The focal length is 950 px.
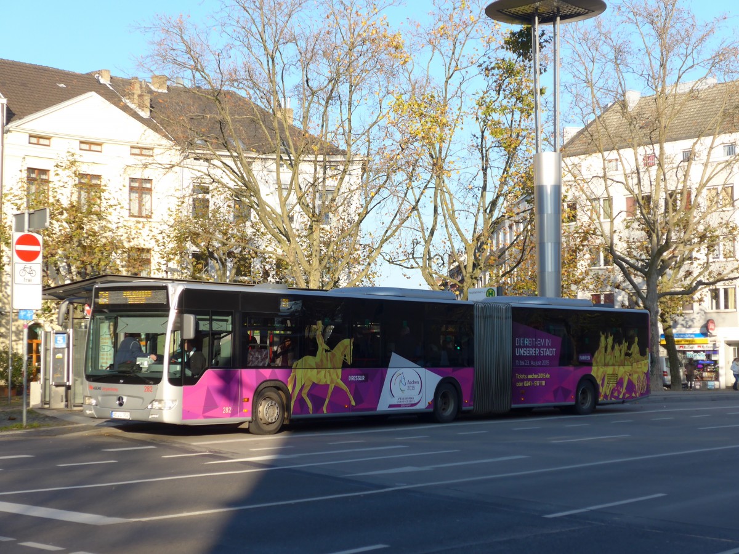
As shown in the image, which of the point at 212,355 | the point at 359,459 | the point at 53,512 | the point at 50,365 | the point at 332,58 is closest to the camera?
the point at 53,512

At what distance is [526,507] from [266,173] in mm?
33878

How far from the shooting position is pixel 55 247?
3441 centimetres

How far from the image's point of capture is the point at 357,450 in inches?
625

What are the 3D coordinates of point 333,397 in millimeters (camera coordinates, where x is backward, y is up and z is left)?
(-20375, -2599, 774)

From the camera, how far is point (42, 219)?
18.1 meters

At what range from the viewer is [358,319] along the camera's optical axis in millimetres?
21031

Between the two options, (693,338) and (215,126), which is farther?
(693,338)

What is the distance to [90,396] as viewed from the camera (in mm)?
18297

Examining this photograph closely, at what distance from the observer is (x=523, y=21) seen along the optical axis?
3322 centimetres

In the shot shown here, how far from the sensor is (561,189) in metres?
32.7

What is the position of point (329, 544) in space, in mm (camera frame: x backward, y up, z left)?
(-7883, -2224, 335)

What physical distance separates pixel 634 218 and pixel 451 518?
117ft

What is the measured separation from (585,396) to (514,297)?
362cm

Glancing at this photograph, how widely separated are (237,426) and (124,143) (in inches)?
1127

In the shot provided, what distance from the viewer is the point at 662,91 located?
1506 inches

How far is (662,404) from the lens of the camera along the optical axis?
1341 inches

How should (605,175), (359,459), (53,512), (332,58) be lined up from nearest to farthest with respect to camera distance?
(53,512), (359,459), (332,58), (605,175)

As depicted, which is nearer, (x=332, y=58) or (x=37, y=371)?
(x=332, y=58)

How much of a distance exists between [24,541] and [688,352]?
6225cm

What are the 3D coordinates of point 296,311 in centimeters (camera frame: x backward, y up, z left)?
(-1972, -71, 152)

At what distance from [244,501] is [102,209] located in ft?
98.3

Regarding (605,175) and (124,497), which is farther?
(605,175)
